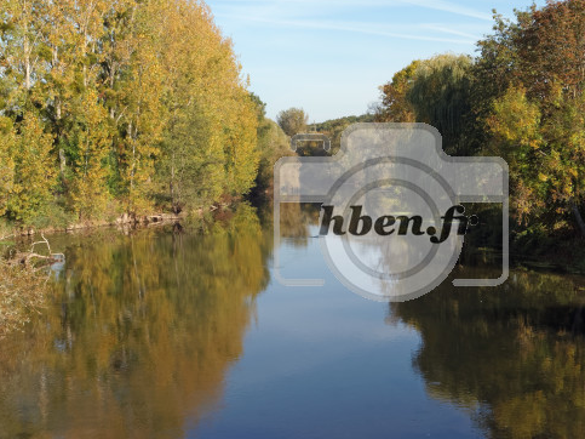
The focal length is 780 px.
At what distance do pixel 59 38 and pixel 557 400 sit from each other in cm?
3882

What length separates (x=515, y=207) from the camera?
1454 inches

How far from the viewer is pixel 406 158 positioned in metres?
60.2

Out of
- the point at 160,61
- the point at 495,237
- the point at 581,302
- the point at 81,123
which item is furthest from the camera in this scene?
the point at 160,61

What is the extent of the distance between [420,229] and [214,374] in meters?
34.8

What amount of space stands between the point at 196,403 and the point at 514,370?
756cm

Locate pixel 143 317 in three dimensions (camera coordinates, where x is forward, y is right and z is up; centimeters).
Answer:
(2669, -485, -324)

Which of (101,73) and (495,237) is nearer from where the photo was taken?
(495,237)

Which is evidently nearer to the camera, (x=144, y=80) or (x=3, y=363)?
(x=3, y=363)

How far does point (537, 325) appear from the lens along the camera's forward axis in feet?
76.2

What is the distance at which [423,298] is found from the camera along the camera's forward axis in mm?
29047

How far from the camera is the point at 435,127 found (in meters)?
52.8

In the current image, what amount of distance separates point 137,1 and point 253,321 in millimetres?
36062

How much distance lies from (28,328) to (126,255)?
18.0 metres

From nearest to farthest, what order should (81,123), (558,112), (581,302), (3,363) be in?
(3,363) → (581,302) → (558,112) → (81,123)

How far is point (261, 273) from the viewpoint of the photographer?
120ft

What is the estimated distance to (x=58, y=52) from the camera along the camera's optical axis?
47583 mm

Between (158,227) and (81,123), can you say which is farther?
(158,227)

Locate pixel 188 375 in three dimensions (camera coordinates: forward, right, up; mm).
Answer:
(19371, -2461, -3781)

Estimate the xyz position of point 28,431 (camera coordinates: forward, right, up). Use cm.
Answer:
(1565, -497, -404)

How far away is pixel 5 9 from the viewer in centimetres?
4326

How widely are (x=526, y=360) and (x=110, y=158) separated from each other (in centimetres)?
4237

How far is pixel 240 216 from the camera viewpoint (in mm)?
70789
